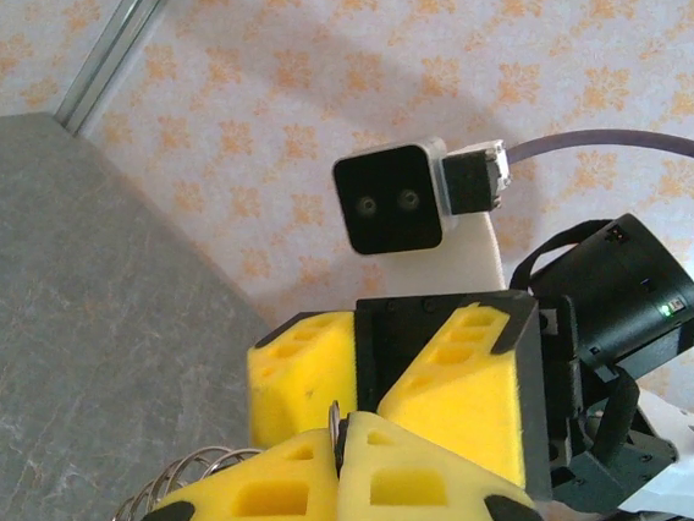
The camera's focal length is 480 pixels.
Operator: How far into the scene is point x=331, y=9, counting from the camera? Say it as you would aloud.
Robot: Fifty-nine centimetres.
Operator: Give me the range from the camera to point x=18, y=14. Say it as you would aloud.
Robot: Forty-nine centimetres.
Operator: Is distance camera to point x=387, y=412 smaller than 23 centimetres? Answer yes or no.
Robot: Yes.
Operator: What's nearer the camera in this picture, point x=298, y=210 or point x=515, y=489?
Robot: Point x=515, y=489.
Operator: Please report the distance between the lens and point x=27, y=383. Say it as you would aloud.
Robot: Forty-one centimetres.
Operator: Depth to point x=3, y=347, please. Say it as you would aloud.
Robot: Forty-one centimetres.
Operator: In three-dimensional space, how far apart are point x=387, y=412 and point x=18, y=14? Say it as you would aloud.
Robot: Sixty centimetres.
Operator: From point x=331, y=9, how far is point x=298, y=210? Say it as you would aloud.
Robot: Twenty-six centimetres.
